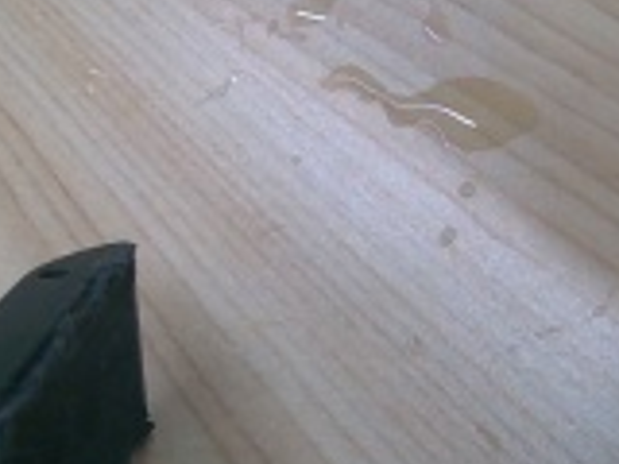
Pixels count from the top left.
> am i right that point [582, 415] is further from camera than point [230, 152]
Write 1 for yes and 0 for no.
0
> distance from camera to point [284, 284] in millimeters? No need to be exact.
112
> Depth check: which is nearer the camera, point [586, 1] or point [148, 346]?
point [148, 346]
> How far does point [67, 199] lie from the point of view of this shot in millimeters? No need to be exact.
121
